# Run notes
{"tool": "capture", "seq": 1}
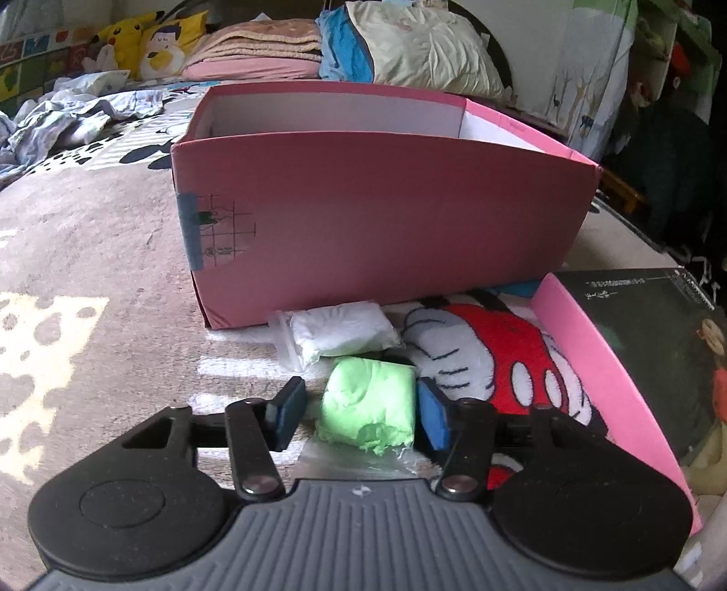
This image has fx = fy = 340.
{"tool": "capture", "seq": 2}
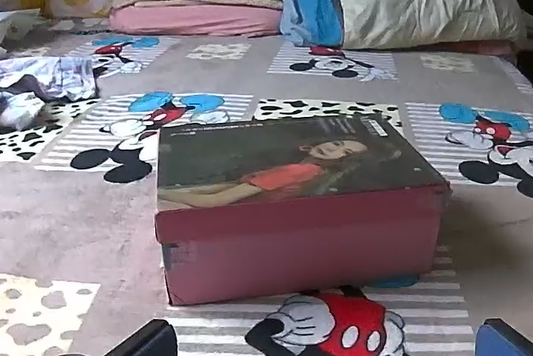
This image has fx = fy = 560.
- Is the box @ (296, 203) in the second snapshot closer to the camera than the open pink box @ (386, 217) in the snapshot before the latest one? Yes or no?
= No.
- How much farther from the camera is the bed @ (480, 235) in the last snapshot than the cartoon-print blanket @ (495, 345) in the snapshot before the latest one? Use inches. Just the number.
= 17.9
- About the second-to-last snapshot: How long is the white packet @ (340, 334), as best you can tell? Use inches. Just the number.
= 2.4
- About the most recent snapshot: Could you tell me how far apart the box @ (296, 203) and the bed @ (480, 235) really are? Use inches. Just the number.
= 10.3
